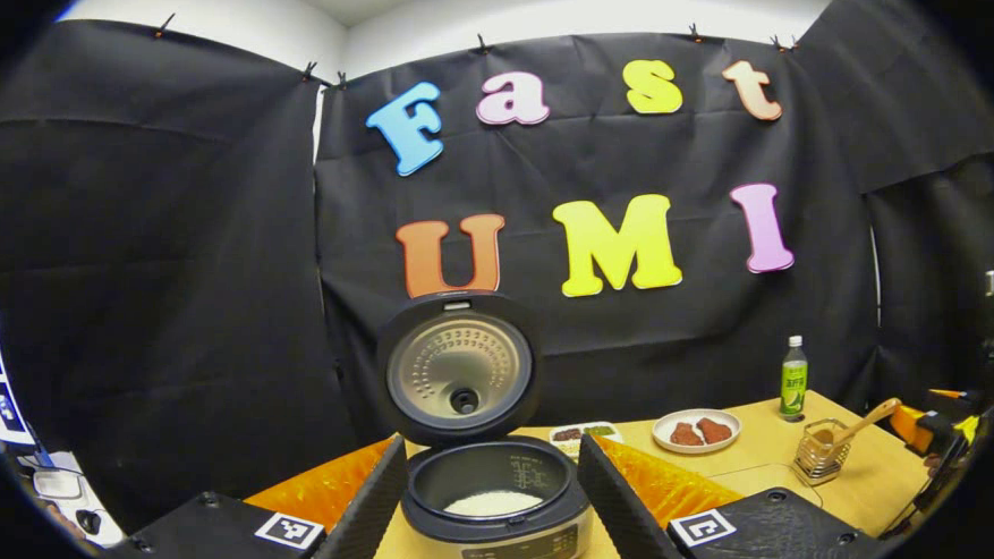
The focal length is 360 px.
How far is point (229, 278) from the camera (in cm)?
76.2
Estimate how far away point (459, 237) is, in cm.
103.9
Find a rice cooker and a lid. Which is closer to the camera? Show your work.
Rice cooker: at (497, 506), depth ≈ 40.0 cm
Lid: at (456, 341), depth ≈ 45.5 cm
Depths: 40.0 < 45.5
Closer: rice cooker
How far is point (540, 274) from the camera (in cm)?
101.3
